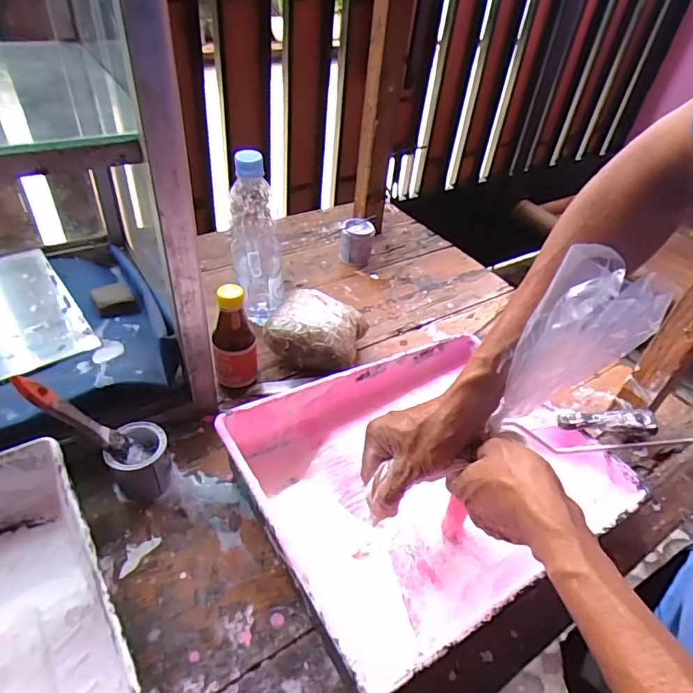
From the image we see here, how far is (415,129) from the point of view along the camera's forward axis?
151.1 centimetres

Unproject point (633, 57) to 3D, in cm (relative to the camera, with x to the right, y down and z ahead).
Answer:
(119.0, -119.8, 202.9)

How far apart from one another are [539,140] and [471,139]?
42.5cm

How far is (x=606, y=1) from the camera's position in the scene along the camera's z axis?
176.7 centimetres

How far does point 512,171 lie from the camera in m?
1.96

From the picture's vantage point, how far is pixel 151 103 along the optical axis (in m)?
0.35

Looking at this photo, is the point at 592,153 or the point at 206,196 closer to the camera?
the point at 206,196

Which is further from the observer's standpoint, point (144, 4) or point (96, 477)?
point (96, 477)

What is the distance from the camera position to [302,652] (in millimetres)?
405

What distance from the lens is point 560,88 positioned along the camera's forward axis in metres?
1.89

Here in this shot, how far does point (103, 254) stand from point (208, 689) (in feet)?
2.07

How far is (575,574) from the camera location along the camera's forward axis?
0.26 m

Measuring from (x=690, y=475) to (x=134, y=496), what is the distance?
628 millimetres

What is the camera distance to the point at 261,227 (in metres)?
0.65

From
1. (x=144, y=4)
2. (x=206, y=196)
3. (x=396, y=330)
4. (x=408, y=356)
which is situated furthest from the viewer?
(x=206, y=196)

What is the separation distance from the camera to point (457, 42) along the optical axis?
58.63 inches

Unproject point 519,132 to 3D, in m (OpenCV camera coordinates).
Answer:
(0.664, -0.818, 1.875)

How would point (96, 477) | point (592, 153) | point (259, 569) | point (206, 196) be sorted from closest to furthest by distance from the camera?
point (259, 569) → point (96, 477) → point (206, 196) → point (592, 153)

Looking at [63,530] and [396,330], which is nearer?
[63,530]

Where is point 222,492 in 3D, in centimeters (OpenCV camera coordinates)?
(-12.9, 15.2, 51.0)

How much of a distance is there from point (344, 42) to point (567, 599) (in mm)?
1434

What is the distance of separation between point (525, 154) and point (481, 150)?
29.1cm

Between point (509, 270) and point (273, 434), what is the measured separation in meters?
1.97
